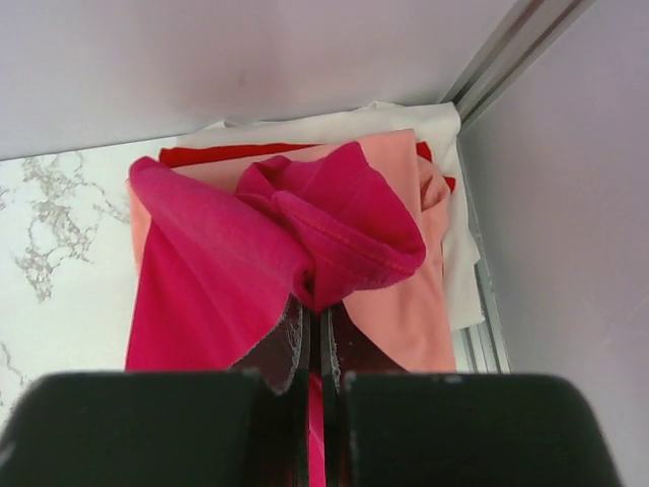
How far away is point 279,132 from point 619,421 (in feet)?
1.17

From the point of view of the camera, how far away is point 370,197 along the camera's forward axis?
13.3cm

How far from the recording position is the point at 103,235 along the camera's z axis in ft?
1.22

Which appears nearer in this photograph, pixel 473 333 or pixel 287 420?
pixel 287 420

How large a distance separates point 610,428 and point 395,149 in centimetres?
26.3

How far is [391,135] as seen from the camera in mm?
323

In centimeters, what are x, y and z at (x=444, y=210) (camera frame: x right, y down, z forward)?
(10.0, -2.8, 32.6)

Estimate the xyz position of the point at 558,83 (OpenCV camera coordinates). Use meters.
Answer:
(0.168, -0.115, 0.280)

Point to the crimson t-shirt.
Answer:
(234, 255)

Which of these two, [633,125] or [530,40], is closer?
[633,125]

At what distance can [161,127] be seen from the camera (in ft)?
1.21

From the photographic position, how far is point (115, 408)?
0.106ft

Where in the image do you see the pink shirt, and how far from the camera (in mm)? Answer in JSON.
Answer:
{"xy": [416, 316], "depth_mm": 308}

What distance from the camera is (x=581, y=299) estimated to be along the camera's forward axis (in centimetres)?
29.4

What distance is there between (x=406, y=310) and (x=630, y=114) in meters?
0.19

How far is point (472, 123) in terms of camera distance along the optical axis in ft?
1.32

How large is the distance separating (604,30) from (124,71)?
0.31 metres

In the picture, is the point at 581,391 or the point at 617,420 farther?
the point at 581,391

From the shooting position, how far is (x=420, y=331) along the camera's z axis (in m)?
0.31
